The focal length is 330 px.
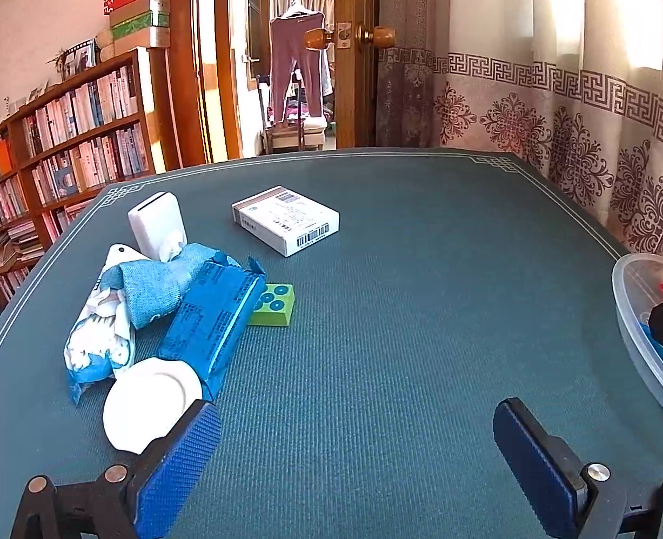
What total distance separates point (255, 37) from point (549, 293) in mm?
3306

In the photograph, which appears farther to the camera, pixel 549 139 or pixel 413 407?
pixel 549 139

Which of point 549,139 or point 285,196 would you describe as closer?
point 285,196

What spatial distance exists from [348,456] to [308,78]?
107.29 inches

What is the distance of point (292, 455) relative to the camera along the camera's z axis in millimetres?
152

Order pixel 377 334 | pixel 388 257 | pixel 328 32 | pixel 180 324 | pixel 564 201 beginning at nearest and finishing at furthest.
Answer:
pixel 180 324
pixel 377 334
pixel 388 257
pixel 564 201
pixel 328 32

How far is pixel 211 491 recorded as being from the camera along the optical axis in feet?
0.442

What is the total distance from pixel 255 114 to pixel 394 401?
3132mm

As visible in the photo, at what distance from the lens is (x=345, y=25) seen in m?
0.504

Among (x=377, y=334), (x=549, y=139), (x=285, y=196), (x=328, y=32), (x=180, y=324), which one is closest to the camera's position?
(x=180, y=324)

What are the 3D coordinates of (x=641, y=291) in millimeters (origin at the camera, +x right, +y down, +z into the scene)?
(306, 12, 223)

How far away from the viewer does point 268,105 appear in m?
2.787

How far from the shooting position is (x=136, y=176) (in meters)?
1.192

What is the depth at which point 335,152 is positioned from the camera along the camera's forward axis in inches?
20.55

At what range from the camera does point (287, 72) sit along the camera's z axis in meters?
2.308

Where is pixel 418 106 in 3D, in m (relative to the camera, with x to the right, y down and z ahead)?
(0.228, -0.455, 0.818)

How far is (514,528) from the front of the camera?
0.346 ft

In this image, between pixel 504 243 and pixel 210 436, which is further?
pixel 504 243

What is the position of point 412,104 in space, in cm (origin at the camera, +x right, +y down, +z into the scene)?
(21.2, -46.3, 82.1)

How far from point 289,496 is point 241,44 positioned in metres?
3.015

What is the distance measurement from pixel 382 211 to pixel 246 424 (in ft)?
0.854

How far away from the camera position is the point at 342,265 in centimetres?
28.0

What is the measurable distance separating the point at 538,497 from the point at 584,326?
21.0 centimetres
